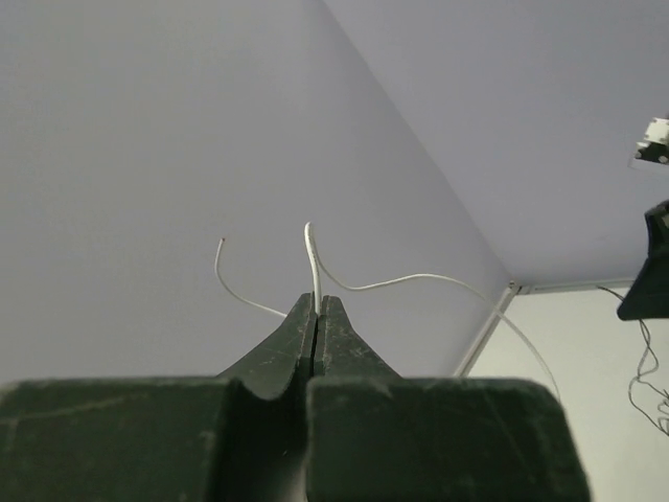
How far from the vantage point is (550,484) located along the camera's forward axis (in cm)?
2.8

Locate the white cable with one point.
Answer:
(312, 251)

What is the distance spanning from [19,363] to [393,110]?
0.801 meters

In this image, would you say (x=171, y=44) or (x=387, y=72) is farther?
(x=387, y=72)

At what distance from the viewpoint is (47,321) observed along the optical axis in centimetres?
52.1

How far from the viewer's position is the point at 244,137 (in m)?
0.704

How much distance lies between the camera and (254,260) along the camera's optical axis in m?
0.689

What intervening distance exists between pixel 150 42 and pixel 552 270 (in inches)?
36.78

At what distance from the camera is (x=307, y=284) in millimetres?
739

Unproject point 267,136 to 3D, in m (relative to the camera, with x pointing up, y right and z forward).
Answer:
(0.215, -0.125, 0.729)

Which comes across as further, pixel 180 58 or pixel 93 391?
pixel 180 58

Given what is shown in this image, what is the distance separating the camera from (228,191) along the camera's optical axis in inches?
26.68

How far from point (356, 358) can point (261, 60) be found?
0.770 metres

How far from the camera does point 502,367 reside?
82.7cm

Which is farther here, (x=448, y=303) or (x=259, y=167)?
(x=448, y=303)

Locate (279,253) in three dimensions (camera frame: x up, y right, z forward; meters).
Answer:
(0.006, -0.101, 0.715)

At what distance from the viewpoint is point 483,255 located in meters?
1.017

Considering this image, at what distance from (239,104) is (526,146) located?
55.0cm
